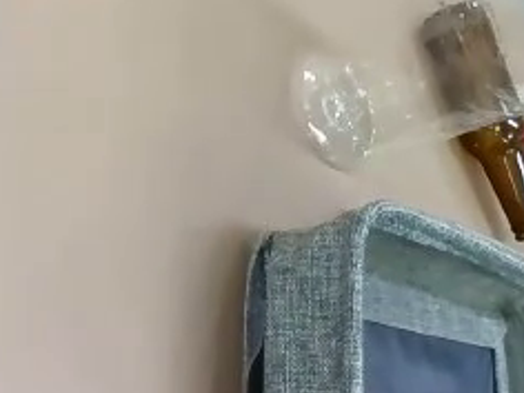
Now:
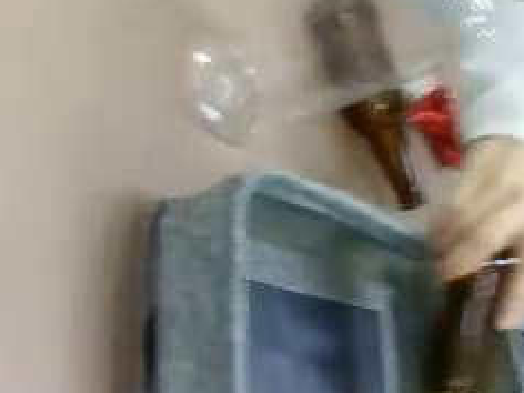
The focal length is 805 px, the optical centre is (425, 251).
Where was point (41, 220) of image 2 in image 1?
[134, 257]
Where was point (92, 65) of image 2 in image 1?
[192, 83]
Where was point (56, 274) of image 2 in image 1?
[151, 317]
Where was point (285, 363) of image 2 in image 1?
out of view
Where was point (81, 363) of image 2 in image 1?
out of view
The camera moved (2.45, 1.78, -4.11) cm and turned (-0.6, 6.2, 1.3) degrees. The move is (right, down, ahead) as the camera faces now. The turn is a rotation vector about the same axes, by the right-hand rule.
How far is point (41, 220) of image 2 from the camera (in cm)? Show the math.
In image 1: (134, 257)
Lens distortion: too large to triangulate
Depth by eye: about 37.2 cm
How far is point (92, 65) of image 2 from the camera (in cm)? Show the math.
In image 1: (192, 83)
Lens distortion: too large to triangulate
Depth by eye: about 42.2 cm
